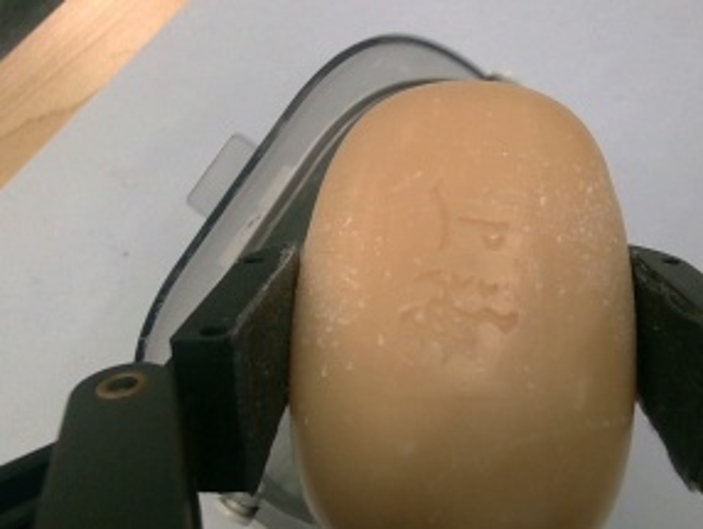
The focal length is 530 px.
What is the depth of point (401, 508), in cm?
7.9
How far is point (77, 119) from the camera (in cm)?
19.6
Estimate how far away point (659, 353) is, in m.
0.090
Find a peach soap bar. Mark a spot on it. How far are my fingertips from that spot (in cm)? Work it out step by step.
Where the fingertips would meet: at (471, 326), depth ≈ 11.2 cm
Peach soap bar: at (463, 348), depth ≈ 8.0 cm
Forward = object depth − fingertip depth = 8.0 − 11.2 = -3.2 cm
Right of the fingertips ≈ -0.4 cm
Down from the fingertips ≈ 0.1 cm
Total distance = √(forward² + right² + down²) = √((-3.2)² + (-0.4)² + 0.1²) = 3.2 cm
